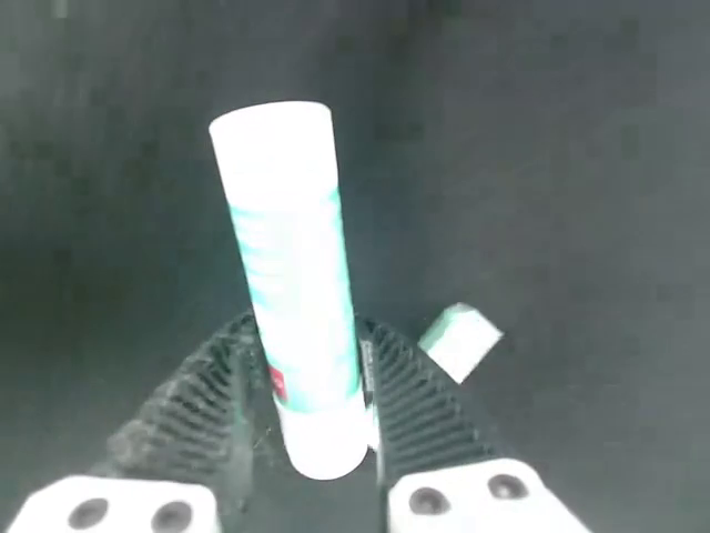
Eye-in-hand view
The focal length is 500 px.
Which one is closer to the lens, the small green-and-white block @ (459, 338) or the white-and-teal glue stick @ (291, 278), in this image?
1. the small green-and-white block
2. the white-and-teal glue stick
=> 2
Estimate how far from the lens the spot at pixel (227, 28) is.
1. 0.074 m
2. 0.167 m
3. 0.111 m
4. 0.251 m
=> 2
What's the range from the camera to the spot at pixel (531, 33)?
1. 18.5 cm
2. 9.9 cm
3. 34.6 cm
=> 1
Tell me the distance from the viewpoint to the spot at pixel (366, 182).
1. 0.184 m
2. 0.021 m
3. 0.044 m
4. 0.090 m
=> 1
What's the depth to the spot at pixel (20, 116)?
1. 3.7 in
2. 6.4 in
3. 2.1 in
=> 2
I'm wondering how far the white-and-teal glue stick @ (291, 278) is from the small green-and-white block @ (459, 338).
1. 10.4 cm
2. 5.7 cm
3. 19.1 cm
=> 1
